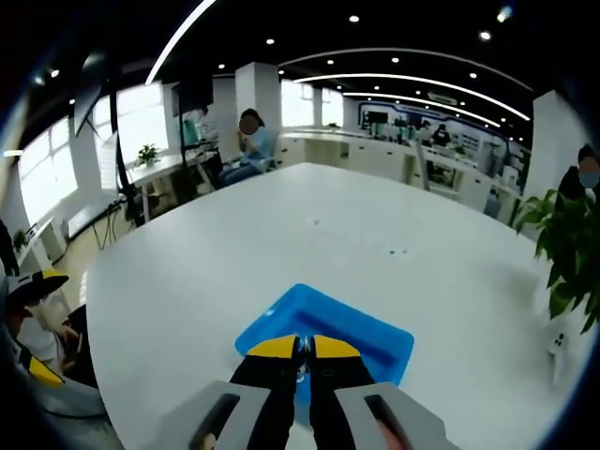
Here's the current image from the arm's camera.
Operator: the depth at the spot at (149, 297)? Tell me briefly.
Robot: About 28.3cm.
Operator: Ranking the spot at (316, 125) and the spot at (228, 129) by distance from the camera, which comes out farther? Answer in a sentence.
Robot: The spot at (316, 125) is the more distant one.
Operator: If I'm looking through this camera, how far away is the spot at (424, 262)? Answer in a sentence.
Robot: I'd estimate 36.6cm.
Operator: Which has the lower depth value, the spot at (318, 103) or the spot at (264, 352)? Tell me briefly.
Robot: The spot at (264, 352), it seems.
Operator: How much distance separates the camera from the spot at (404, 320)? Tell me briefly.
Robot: 25.8cm or so.
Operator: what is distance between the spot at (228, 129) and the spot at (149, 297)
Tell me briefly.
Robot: Roughly 467.0cm in a straight line.
